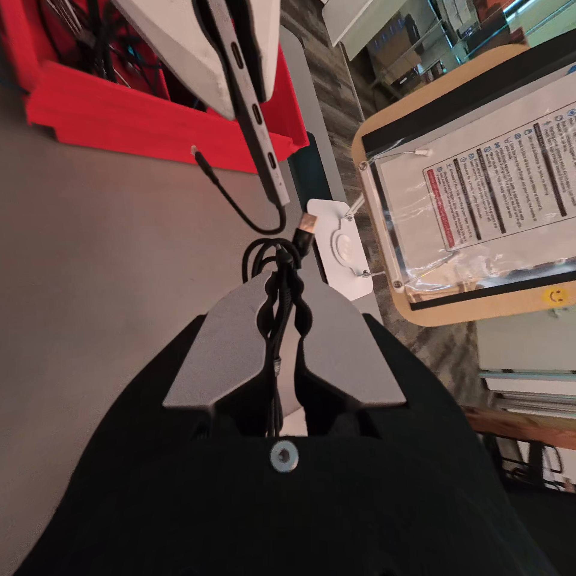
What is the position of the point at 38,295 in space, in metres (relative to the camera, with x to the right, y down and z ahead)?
(-0.219, 0.007, 0.213)

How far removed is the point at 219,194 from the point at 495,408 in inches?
194.33

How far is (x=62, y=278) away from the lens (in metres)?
0.226

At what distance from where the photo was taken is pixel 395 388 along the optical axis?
0.068 meters

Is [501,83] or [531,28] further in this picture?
[531,28]

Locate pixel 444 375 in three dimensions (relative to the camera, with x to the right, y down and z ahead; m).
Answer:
(1.670, 0.932, 2.585)

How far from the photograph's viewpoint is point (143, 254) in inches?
10.81

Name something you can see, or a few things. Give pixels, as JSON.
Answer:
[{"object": "coiled black cable", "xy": [280, 311]}]

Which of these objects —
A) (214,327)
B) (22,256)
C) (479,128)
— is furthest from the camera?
(479,128)

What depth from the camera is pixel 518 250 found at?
0.314 m

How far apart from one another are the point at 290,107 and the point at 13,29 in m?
0.285

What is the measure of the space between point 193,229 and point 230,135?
12.3 centimetres

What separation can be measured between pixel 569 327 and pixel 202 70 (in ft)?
15.504

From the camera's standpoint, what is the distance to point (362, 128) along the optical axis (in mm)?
387

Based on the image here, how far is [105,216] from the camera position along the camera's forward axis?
258 millimetres

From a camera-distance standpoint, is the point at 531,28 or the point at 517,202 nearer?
the point at 517,202

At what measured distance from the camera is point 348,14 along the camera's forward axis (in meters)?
2.405

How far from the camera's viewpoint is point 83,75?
17.9 cm
